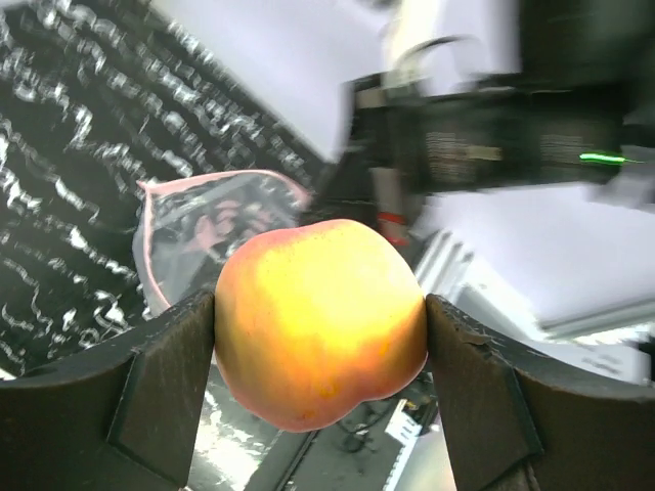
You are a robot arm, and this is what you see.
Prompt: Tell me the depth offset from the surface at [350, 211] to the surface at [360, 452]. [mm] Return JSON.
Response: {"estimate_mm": 256}

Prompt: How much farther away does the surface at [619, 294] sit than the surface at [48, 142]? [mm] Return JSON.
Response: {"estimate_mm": 126}

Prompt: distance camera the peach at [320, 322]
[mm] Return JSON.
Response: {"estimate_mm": 119}

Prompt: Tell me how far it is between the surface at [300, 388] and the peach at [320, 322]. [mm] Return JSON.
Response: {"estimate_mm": 21}

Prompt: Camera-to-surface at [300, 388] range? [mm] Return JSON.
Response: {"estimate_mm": 121}

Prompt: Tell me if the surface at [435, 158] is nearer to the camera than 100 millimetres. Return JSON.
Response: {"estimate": false}

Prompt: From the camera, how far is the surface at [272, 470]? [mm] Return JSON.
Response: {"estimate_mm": 491}

